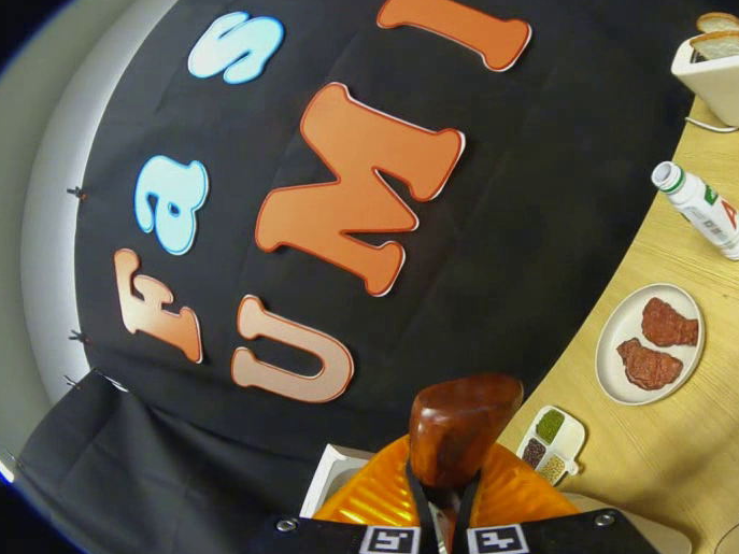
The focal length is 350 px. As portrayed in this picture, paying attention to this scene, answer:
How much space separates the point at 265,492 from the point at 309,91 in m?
1.166

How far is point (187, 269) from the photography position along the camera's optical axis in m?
0.763

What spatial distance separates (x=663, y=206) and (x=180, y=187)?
1.013 meters

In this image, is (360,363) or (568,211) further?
(360,363)

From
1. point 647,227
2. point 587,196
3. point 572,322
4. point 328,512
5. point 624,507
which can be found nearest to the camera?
point 328,512

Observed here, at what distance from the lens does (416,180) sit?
0.620m

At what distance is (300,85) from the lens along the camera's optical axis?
580mm

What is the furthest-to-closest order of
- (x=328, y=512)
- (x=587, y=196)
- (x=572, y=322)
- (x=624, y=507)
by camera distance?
(x=572, y=322), (x=587, y=196), (x=624, y=507), (x=328, y=512)

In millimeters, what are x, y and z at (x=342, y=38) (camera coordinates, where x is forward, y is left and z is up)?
(527, 85, 524)

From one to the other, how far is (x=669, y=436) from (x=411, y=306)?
559 millimetres

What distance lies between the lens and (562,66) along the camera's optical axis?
1.567 ft

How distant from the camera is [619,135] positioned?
1.694 ft

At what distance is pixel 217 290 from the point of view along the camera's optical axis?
772mm

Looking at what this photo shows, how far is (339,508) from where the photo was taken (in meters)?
0.080

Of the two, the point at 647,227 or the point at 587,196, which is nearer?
the point at 647,227

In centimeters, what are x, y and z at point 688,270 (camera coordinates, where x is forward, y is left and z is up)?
(36.6, -48.5, 1.3)

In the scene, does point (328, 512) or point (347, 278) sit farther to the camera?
point (347, 278)

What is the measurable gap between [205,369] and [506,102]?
1025 millimetres

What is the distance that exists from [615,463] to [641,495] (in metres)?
0.089

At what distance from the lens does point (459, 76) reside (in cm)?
53.3

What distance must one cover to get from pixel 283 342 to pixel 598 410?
0.691m

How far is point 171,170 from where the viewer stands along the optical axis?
678mm

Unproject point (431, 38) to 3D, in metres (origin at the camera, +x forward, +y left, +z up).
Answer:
(0.507, -0.087, 0.518)
